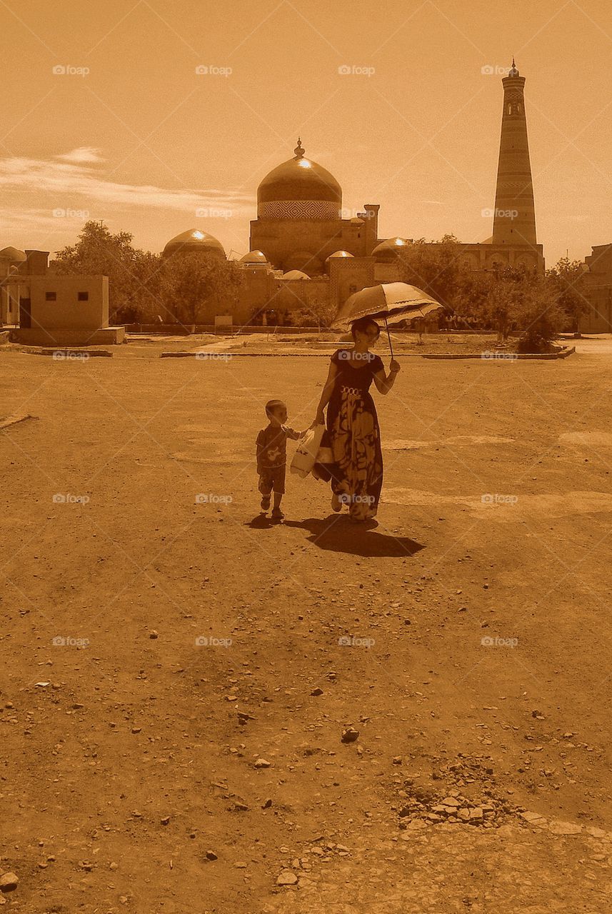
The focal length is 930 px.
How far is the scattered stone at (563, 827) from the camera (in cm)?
329.3
